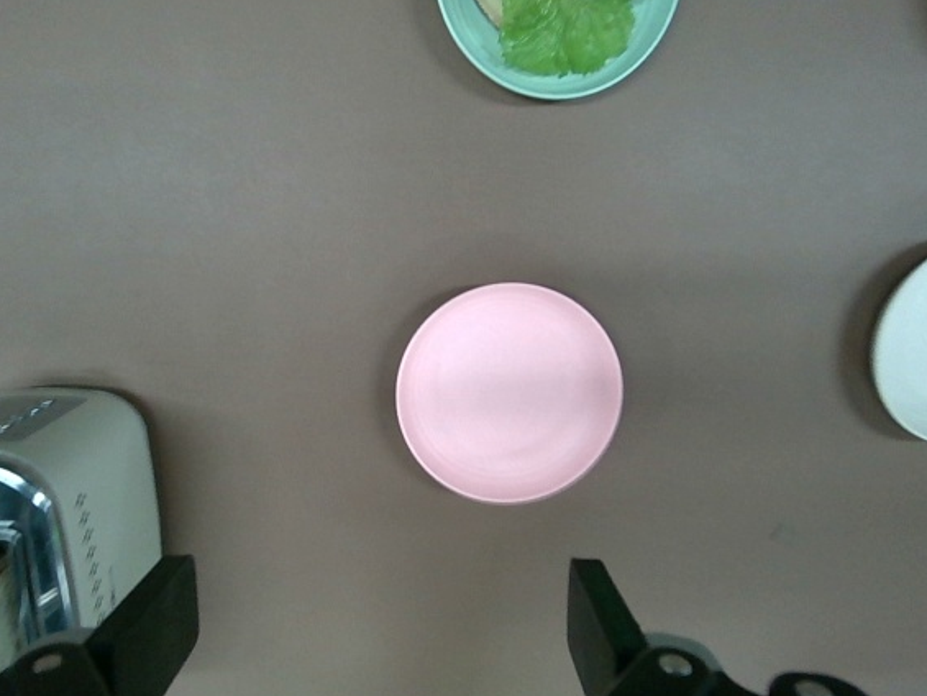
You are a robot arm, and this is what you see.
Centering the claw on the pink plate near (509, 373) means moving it 89 mm to the right and 11 mm up.
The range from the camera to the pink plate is 576 mm.
